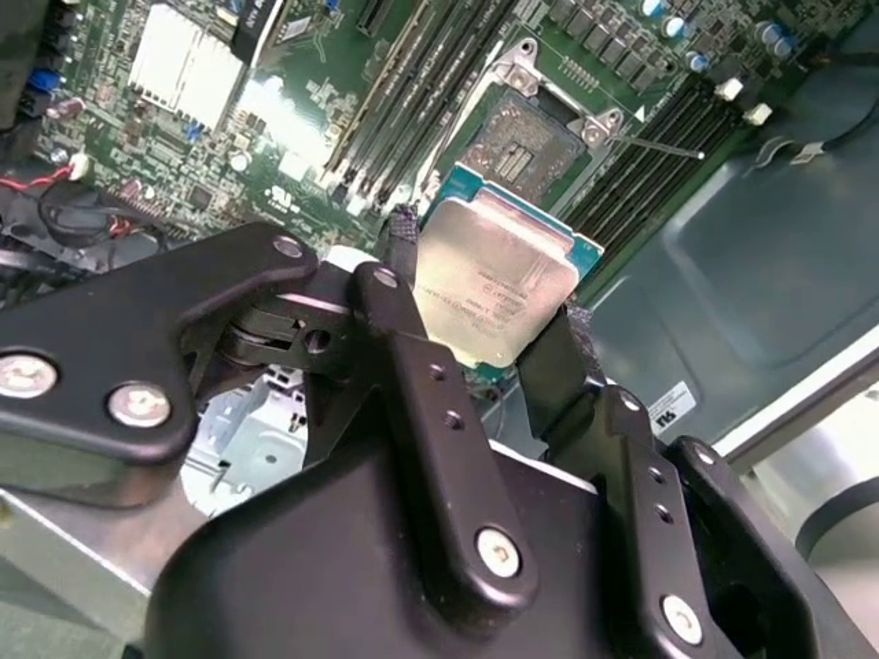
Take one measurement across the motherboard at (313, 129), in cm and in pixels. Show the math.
True size ≈ 36.7 cm
Edges: (43, 129), (754, 129)
Apparent size = 754 − 43 = 711 px
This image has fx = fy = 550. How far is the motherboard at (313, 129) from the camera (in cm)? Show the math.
Depth = focal length × true size / apparent size = 550 × 36.7 / 711 = 28.4 cm
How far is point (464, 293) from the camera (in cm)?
14.4
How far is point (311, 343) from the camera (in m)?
0.105
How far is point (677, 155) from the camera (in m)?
0.279
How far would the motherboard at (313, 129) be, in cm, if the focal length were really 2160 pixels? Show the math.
Depth = focal length × true size / apparent size = 2160 × 36.7 / 711 = 111.5 cm
